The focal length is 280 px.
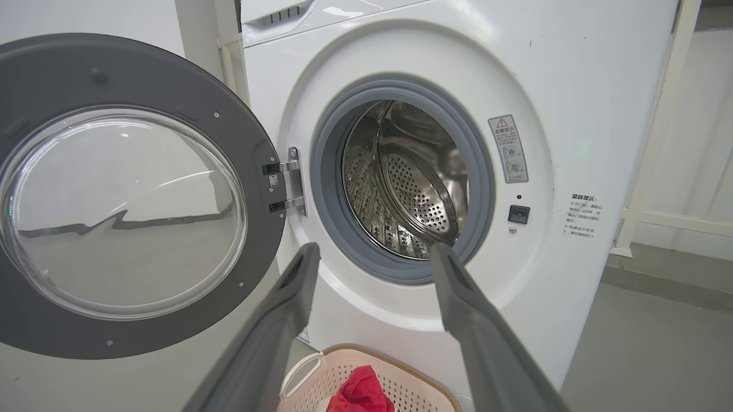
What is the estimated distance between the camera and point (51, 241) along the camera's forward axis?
0.319m

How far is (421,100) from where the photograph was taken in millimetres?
355

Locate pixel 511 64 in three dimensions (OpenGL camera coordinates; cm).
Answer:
(14.7, 16.4, -28.0)

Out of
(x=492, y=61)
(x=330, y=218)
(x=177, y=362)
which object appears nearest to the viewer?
(x=492, y=61)

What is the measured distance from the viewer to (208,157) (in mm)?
414

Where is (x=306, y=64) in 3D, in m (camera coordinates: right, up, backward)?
(-0.089, 0.249, -0.428)

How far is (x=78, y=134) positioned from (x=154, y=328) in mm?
283

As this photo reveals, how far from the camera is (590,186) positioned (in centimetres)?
27.3

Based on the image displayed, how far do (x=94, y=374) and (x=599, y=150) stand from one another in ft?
3.505

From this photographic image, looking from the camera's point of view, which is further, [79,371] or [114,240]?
[79,371]

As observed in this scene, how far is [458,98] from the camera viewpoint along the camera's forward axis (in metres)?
0.333

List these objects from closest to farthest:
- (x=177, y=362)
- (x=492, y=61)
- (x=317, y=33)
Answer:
(x=492, y=61), (x=317, y=33), (x=177, y=362)

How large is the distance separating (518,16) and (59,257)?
22.62 inches

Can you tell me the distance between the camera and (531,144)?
304mm

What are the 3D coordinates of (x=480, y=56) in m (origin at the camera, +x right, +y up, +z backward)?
(0.124, 0.185, -0.301)

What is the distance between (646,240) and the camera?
100.1cm

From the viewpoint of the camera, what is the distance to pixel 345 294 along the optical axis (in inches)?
21.86

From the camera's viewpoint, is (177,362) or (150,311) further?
(177,362)

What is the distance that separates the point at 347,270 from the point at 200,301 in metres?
0.252

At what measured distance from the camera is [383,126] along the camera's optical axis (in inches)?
29.96

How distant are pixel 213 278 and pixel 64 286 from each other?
0.581ft

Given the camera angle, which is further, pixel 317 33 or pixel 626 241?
pixel 626 241

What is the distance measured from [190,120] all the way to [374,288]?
1.288ft
